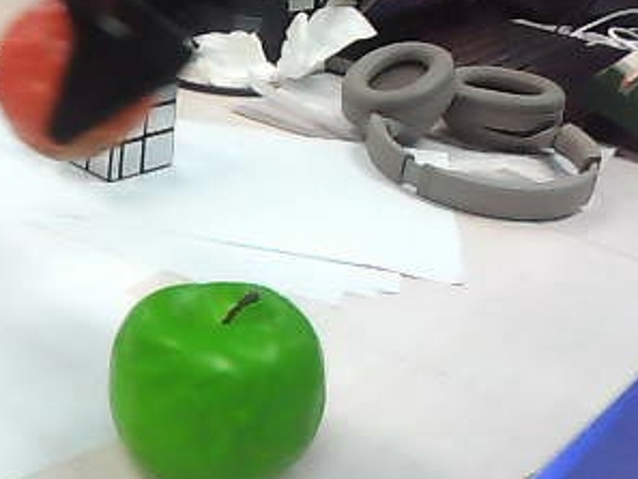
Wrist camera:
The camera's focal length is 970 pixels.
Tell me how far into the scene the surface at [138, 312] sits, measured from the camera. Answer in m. Close to 0.345 metres.
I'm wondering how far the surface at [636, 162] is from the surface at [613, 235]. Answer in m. Estimated: 0.177 metres.
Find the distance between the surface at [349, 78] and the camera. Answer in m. About 0.774 metres.
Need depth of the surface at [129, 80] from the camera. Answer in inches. Its depth is about 15.6 inches.
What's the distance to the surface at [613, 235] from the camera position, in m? Somewhere near 0.673 metres.
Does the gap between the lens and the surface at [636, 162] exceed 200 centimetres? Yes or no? No
